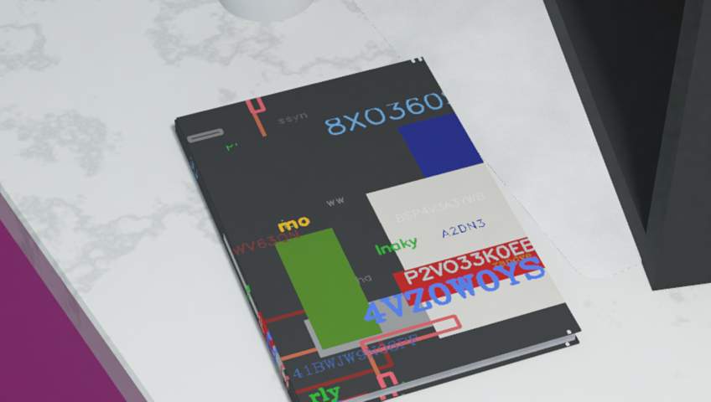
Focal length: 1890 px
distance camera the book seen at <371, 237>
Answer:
0.837 m
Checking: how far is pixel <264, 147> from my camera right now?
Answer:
0.875 m
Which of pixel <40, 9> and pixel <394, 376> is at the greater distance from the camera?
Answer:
pixel <40, 9>
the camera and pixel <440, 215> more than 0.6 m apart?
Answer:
yes
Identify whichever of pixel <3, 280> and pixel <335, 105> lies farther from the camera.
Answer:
pixel <3, 280>
